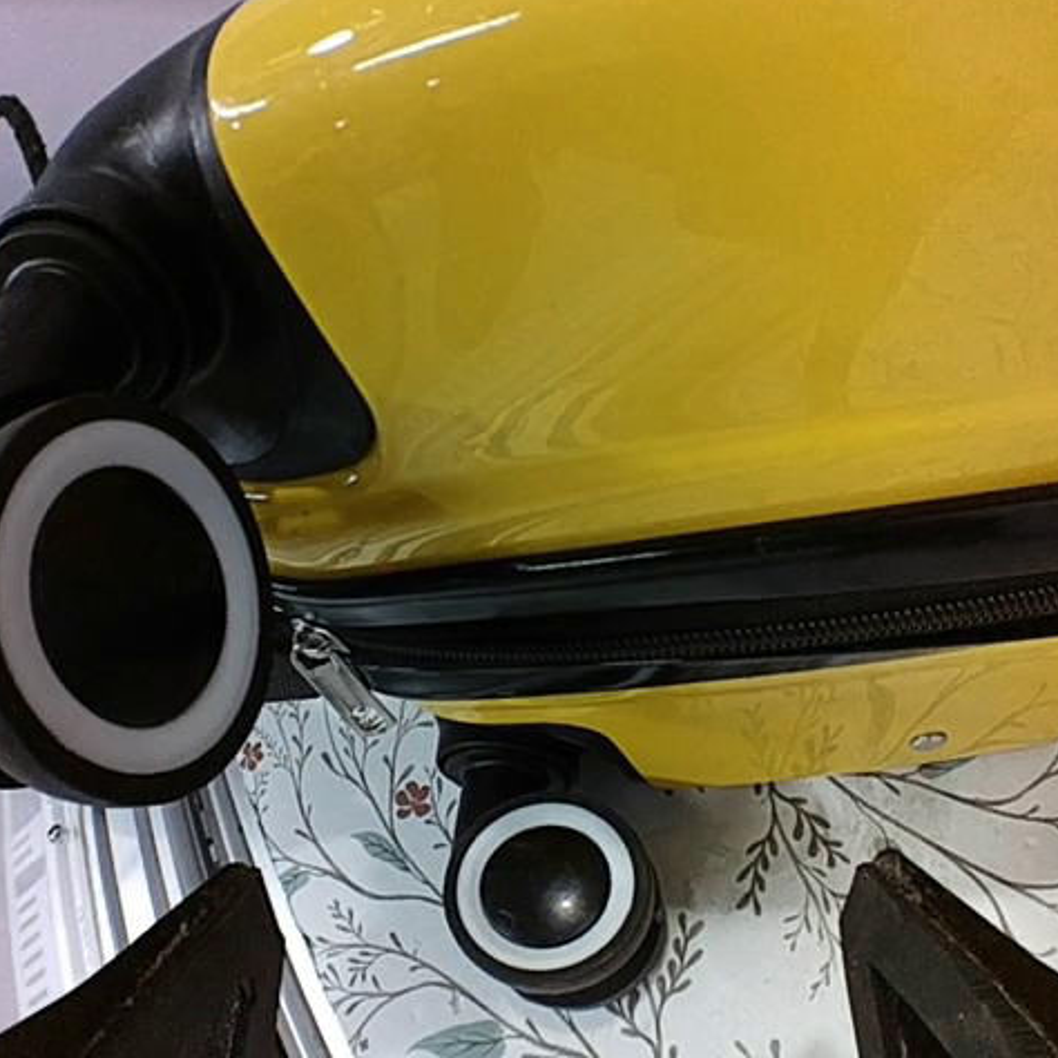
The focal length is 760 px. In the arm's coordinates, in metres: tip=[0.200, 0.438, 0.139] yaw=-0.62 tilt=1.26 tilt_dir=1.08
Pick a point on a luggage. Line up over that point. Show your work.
Luggage: at (717, 387)
Going straight down, the gripper lands at: (734, 1010)
Offset right in the image ≈ 0.037 m (as if seen from straight overhead; perspective puts the point's pixel left of the landing spot)
Offset up in the image ≈ 0.053 m
Image right, in the arm's axes = (cos(yaw), sin(yaw)) = (cos(-0.62), sin(-0.62)) = (0.814, -0.581)
Image up, in the arm's axes = (-sin(yaw), cos(yaw)) = (0.581, 0.814)
Move = offset right * image right + offset up * image up = 0.037 * (0.814, -0.581) + 0.053 * (0.581, 0.814) = (0.061, 0.022) m
Goal = tip + move = (0.200, 0.438) + (0.061, 0.022) = (0.261, 0.460) m
Distance to move = sqrt(0.061^2 + 0.022^2) = 0.065 m
Lined up before moving (within 0.02 m)? 0.065 >= 0.02, so no
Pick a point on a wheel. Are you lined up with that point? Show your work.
Wheel: at (97, 572)
Going straight down, the gripper lands at: (734, 1010)
Offset right in the image ≈ -0.035 m
Offset up in the image ≈ 0.024 m
Image right, in the arm's axes = (cos(yaw), sin(yaw)) = (cos(-0.62), sin(-0.62)) = (0.814, -0.581)
Image up, in the arm's axes = (-sin(yaw), cos(yaw)) = (0.581, 0.814)
Move = offset right * image right + offset up * image up = -0.035 * (0.814, -0.581) + 0.024 * (0.581, 0.814) = (-0.015, 0.040) m
Goal = tip + move = (0.200, 0.438) + (-0.015, 0.040) = (0.185, 0.478) m
Distance to move = sqrt((-0.015)^2 + 0.040^2) = 0.043 m
Lined up (within 0.02 m)? 0.043 >= 0.02, so no
